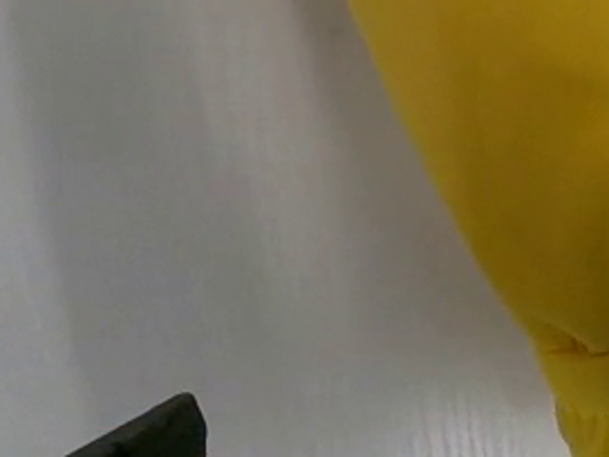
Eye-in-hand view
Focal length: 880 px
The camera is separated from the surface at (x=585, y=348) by 15.2 centimetres.
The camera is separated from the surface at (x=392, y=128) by 18.6 centimetres.
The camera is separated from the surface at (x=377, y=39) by 16.5 centimetres.
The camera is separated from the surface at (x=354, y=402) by 19.3 centimetres.
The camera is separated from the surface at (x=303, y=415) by 19.5 centimetres.
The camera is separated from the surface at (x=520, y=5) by 15.2 centimetres.
